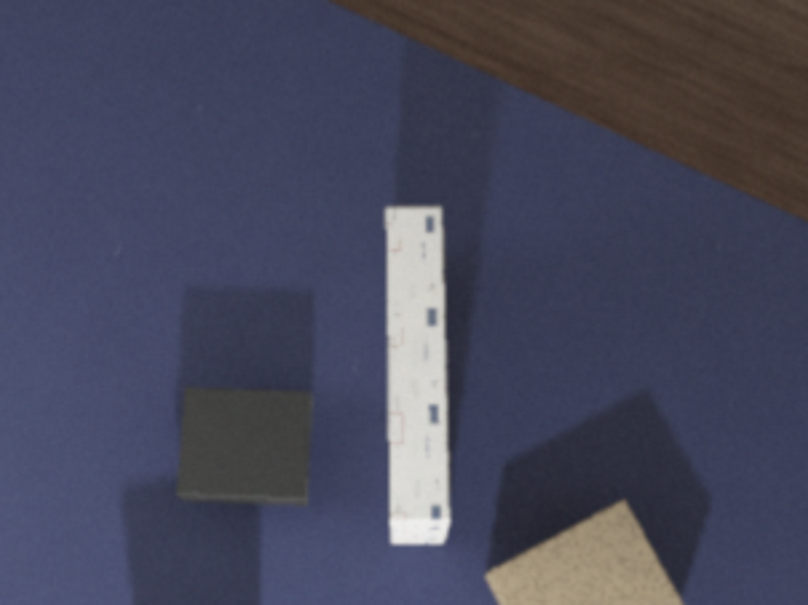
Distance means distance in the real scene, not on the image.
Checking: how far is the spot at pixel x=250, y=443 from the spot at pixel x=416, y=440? 6 in.
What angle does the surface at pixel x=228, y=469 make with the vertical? 90 degrees.
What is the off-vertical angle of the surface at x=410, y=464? 90 degrees.
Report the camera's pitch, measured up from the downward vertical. 14 degrees.
